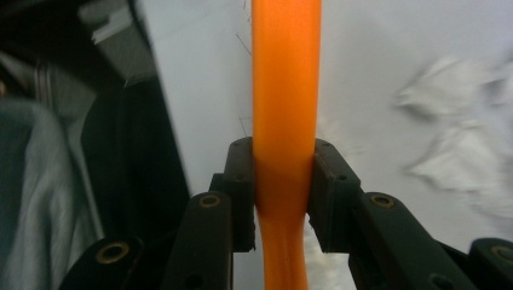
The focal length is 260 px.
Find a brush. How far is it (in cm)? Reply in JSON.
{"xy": [284, 91], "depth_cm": 8.3}
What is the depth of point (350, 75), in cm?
19.4
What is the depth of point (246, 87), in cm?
21.2
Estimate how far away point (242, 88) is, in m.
0.212
